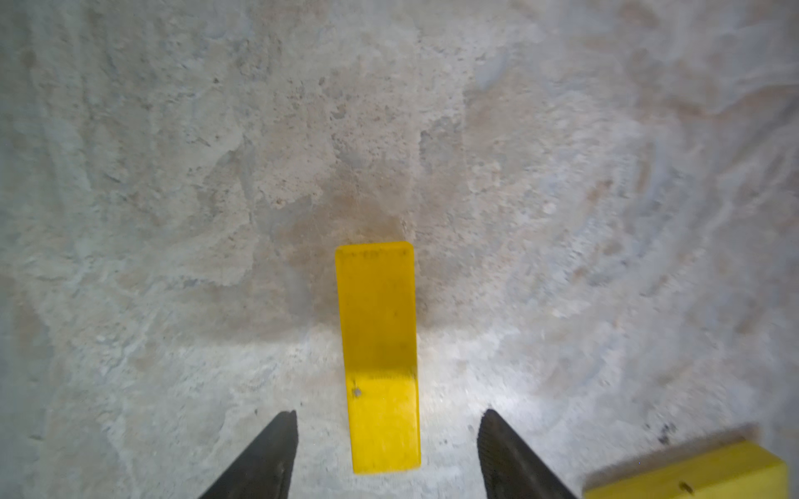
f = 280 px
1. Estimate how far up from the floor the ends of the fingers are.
28 mm
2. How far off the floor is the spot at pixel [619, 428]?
0 mm
